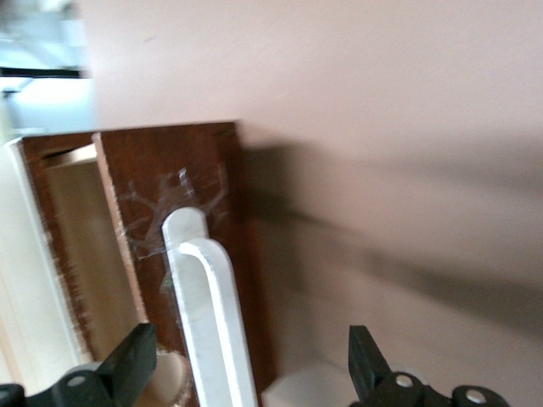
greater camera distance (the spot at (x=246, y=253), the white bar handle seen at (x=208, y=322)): spot at (x=246, y=253)
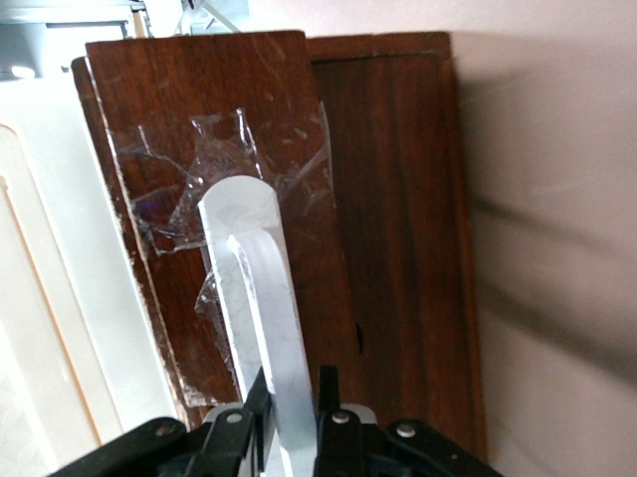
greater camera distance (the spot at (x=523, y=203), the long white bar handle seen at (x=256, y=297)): spot at (x=523, y=203)
